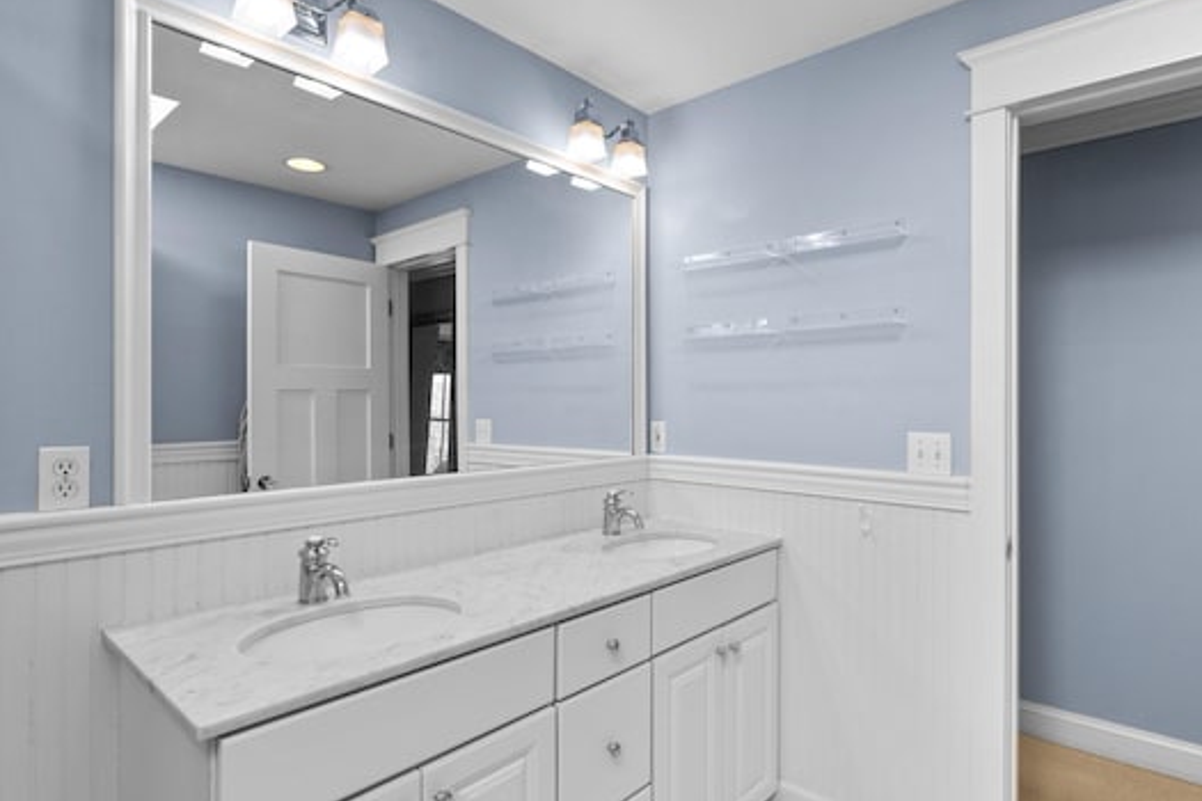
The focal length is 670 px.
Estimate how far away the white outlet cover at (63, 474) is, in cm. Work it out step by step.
Edge pixels: (62, 446), (62, 510)
Real span ≈ 11.6 cm
Span in pixels = 510 - 446 = 64 px
Depth = focal length * real span / span in pixels = 670 * 11.6 / 64 = 121.4 cm
